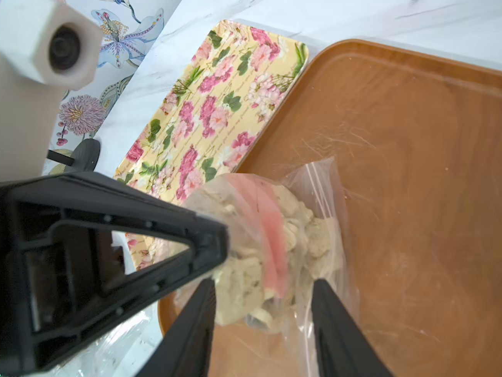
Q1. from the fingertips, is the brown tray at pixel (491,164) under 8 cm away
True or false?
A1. false

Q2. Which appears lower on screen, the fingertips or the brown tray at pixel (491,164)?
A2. the fingertips

